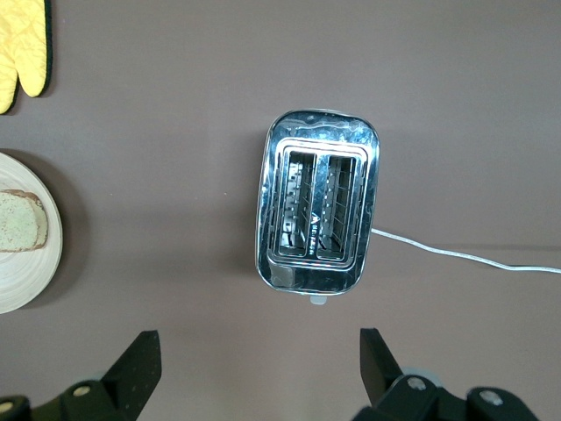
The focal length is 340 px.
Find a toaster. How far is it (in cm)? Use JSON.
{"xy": [317, 210], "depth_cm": 44.8}
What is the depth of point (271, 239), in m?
0.46
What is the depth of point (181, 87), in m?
0.60
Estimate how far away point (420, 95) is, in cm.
60.5
